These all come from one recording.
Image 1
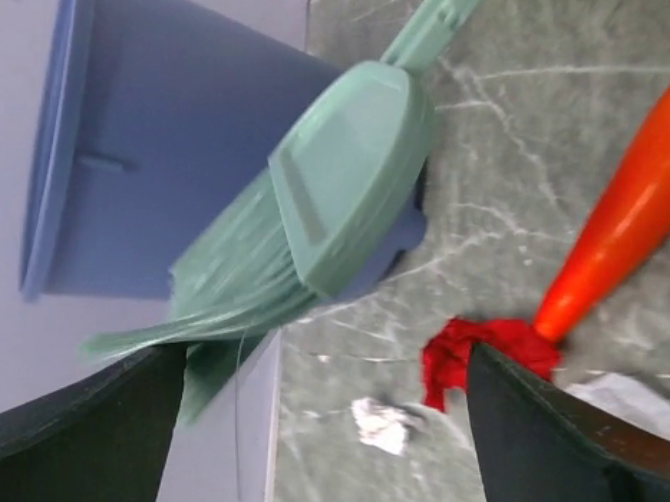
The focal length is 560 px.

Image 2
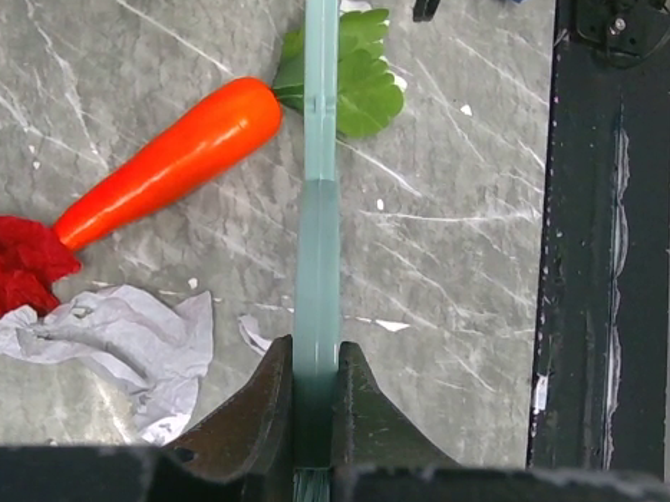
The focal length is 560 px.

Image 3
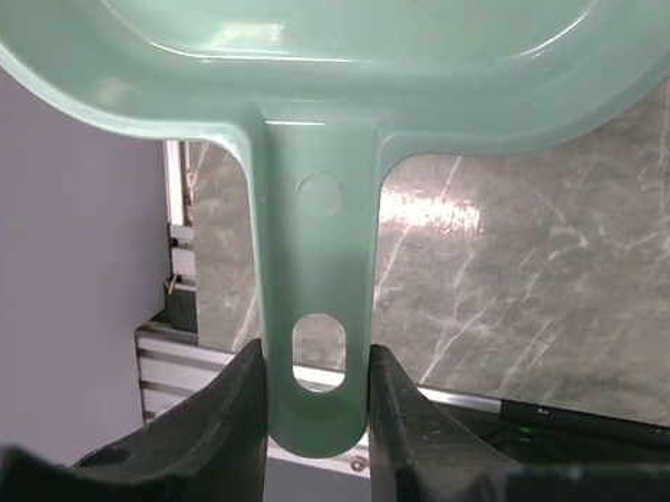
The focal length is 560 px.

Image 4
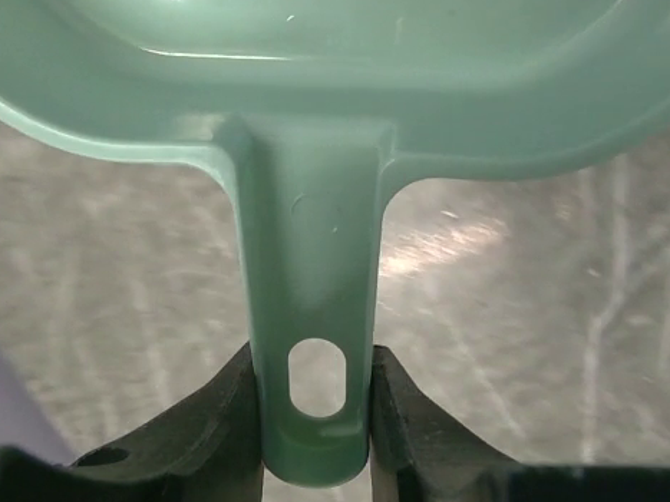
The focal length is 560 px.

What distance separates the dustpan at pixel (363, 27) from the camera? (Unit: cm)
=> 11.3 cm.
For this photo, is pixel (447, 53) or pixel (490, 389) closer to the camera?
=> Pixel (447, 53).
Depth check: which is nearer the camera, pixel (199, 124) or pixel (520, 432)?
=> Pixel (199, 124).
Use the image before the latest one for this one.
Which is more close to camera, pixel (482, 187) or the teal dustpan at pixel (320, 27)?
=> The teal dustpan at pixel (320, 27).
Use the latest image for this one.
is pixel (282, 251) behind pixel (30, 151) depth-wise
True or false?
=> False.
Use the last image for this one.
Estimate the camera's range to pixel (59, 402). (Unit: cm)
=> 36.3 cm.
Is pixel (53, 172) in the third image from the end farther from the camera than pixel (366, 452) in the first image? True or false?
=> False.
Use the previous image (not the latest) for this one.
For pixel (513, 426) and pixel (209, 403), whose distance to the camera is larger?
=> Pixel (513, 426).
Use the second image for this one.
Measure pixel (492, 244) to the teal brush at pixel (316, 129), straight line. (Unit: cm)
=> 30.7 cm.
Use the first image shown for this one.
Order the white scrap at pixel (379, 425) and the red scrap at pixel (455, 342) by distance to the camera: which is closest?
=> The red scrap.
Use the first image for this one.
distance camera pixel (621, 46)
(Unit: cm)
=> 33.3 cm.
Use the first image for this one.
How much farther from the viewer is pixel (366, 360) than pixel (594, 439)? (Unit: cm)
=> 41.8 cm.
